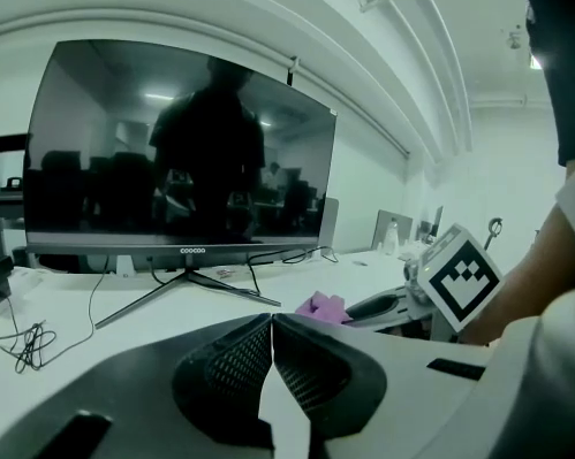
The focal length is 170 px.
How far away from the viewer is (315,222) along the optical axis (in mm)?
437

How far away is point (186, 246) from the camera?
0.269 m

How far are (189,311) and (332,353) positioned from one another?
0.297m

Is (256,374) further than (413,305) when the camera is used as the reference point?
No

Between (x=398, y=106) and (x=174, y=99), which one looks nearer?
(x=174, y=99)

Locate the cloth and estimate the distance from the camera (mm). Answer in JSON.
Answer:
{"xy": [322, 306], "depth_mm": 204}

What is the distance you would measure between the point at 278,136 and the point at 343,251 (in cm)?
111.9

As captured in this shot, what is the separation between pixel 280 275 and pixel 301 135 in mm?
371

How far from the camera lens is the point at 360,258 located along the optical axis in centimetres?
80.9

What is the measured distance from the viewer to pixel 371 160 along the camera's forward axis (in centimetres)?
131.3

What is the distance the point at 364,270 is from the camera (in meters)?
0.637

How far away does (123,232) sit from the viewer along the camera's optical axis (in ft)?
0.673

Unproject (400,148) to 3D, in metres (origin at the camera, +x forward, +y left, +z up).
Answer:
(1.621, -1.221, 0.854)

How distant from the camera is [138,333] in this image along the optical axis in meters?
0.182

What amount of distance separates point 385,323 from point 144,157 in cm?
38.0

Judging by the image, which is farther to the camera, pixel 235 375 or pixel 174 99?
pixel 174 99

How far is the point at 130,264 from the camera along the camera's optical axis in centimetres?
30.4

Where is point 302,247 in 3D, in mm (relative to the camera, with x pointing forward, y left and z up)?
(429, -37, -46)
